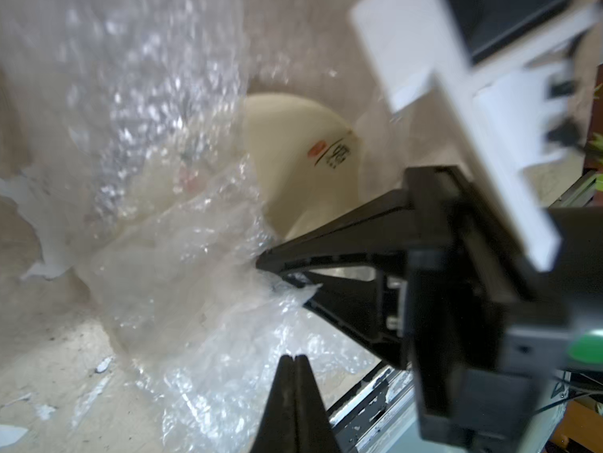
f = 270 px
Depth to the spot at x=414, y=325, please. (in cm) About 10.6 cm.
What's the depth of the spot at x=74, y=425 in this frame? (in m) About 0.120 m.
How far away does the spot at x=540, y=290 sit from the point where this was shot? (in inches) About 2.8 in.
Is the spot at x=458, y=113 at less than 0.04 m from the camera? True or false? False.
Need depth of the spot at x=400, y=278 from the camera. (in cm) About 10.1 cm.
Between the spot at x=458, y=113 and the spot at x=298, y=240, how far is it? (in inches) About 3.1 in.
